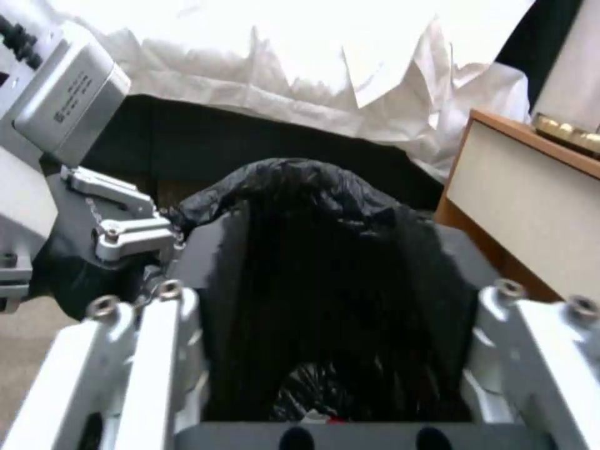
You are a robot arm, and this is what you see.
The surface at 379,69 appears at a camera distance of 58 centimeters.
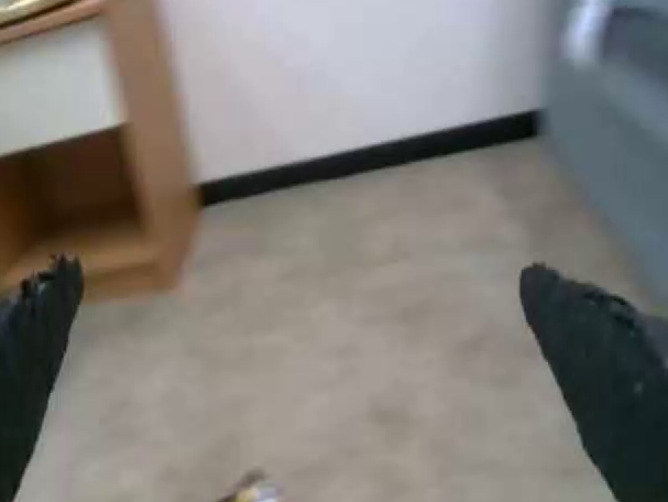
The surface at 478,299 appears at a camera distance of 92 centimeters.
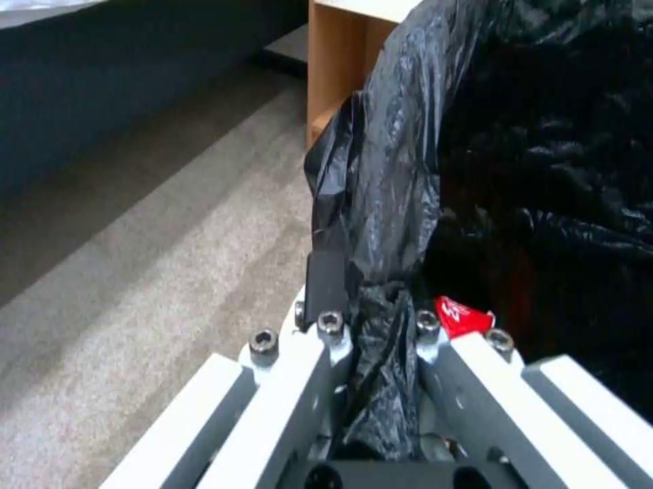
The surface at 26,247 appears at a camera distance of 62 centimeters.
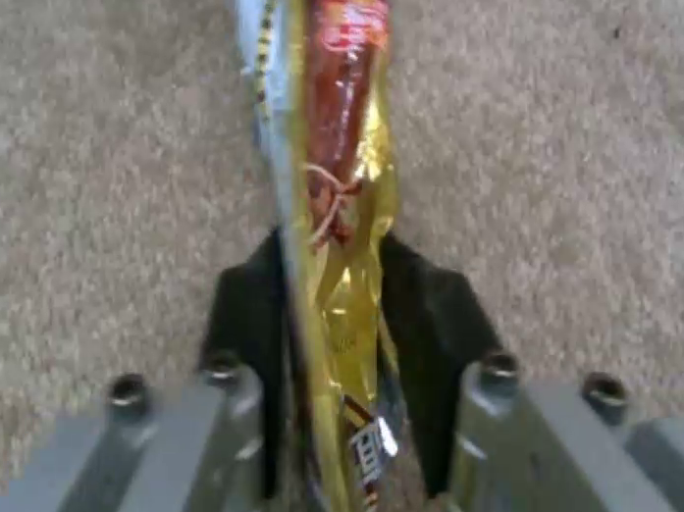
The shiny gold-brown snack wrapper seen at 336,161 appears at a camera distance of 12 centimeters.
